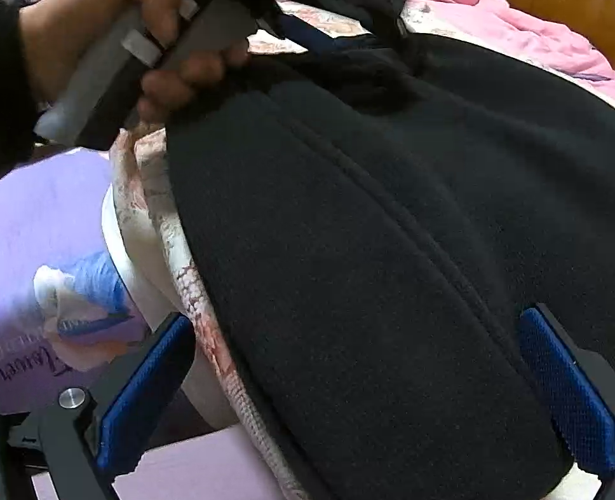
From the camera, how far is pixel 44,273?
About 29.0 centimeters.
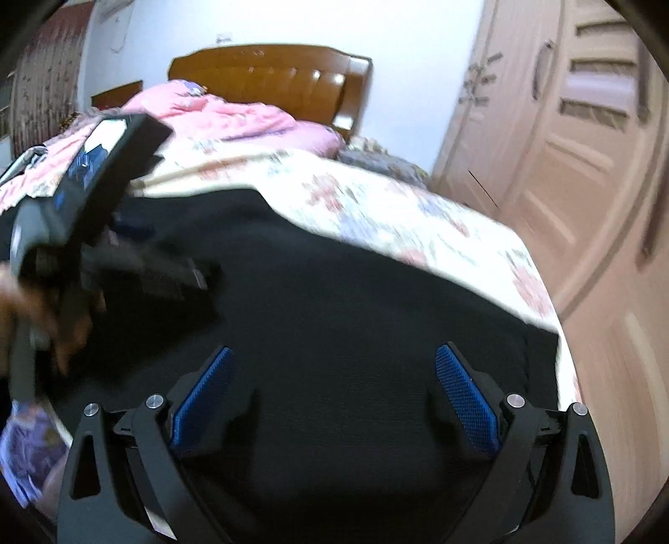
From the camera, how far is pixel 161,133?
About 11.2 centimeters.
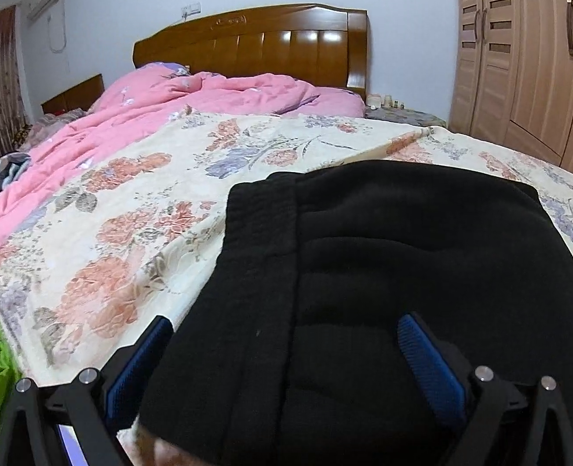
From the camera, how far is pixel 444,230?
About 14.5 centimeters.
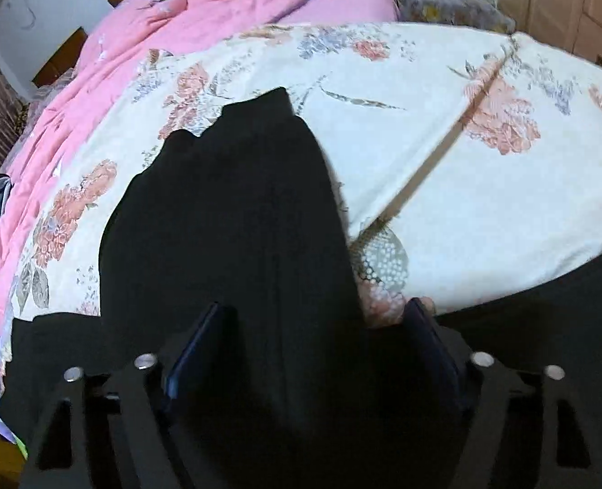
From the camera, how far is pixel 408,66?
About 20.1 centimeters.
